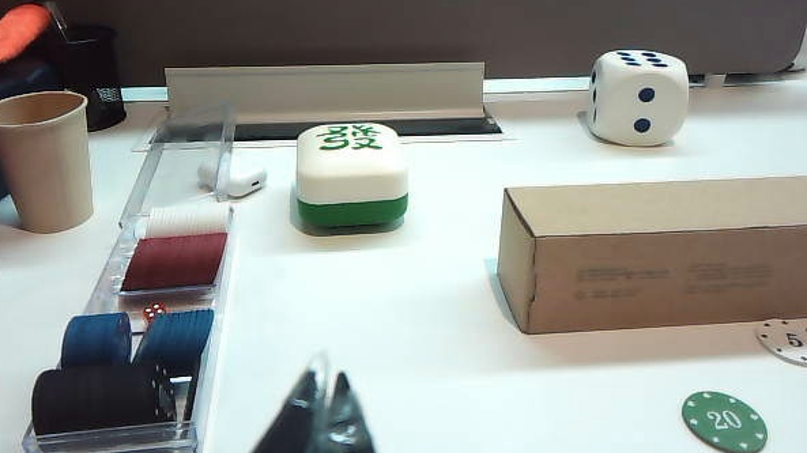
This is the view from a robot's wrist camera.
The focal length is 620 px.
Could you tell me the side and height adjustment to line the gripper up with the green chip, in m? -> right by 0.176 m, then down by 0.187 m
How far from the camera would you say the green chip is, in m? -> 0.307 m
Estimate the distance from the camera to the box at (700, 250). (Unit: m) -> 0.357 m
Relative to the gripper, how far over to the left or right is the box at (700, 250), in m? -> right by 0.190 m
